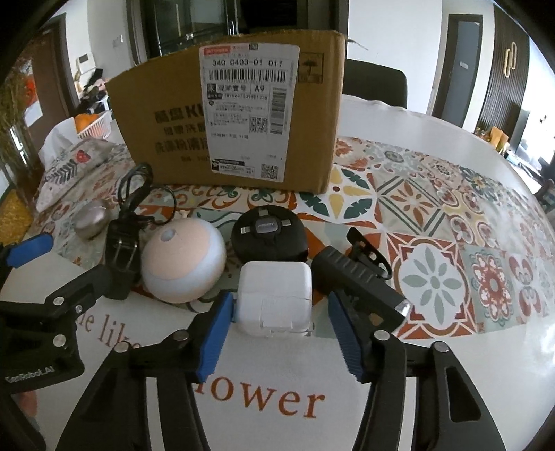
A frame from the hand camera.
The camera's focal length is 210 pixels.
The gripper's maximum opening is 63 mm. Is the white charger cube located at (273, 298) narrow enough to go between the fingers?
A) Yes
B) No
A) Yes
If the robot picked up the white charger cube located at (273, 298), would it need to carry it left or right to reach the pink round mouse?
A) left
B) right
A) left
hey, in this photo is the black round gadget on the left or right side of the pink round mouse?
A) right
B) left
A) right
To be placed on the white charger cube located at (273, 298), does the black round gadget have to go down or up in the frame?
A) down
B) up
A) down
